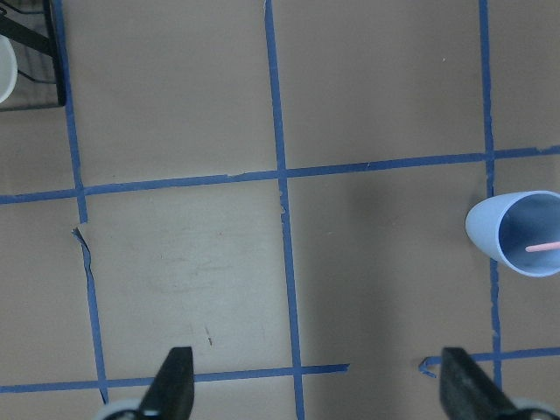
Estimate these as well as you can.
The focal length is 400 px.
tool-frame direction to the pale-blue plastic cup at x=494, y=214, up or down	Up.
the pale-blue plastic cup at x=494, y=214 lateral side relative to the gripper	Right.
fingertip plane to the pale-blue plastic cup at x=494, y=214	23.1 centimetres.
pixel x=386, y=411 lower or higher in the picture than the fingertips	Lower.
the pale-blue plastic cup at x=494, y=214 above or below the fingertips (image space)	Above.
